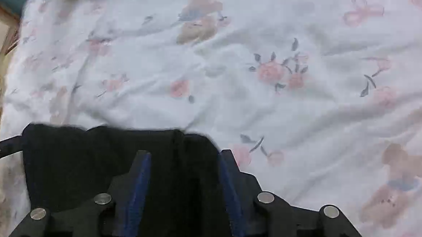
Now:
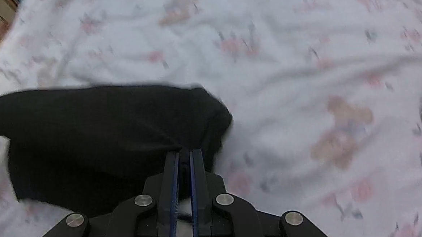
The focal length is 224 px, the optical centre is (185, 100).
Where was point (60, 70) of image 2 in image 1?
[72, 102]
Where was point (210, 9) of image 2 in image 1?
[239, 18]
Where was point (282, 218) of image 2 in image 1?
on the gripper
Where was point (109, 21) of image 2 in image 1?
[118, 38]
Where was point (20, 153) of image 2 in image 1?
hidden
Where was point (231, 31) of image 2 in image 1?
[270, 51]
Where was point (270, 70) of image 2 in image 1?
[322, 110]
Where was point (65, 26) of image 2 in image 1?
[70, 45]
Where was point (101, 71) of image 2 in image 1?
[117, 108]
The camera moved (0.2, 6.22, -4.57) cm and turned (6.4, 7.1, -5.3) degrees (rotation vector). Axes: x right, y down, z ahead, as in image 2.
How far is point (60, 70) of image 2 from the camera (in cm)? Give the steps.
In image 1: (72, 102)
Lens distortion: too large to triangulate
Estimated depth ≈ 29.5 cm
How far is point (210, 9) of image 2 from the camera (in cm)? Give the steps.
In image 1: (239, 18)
Lens distortion: too large to triangulate
Estimated depth ≈ 26.9 cm
